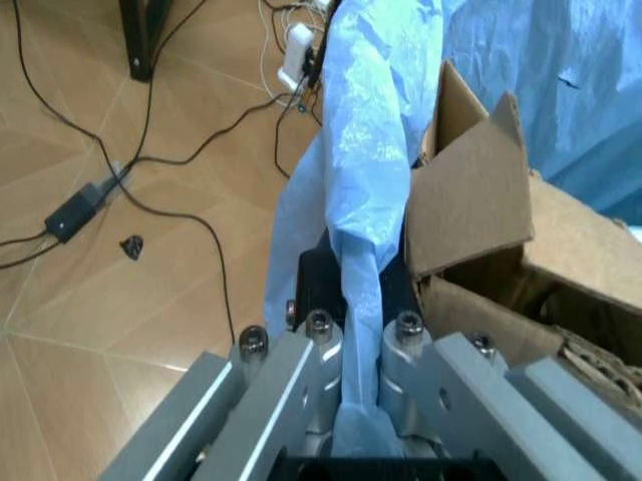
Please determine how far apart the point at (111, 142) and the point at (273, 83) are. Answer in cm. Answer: 57.1 cm.
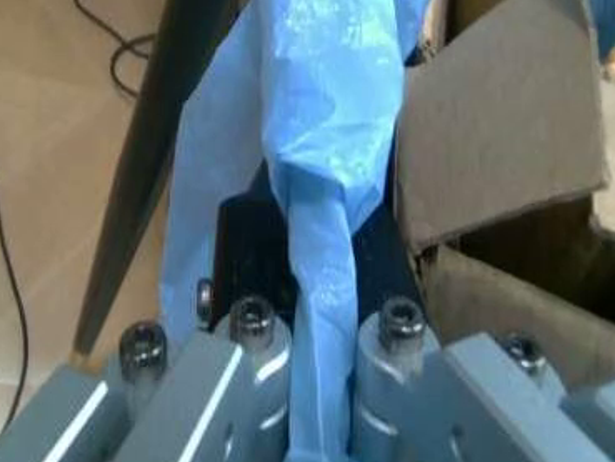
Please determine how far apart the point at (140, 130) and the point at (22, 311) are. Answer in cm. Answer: 46.4 cm.
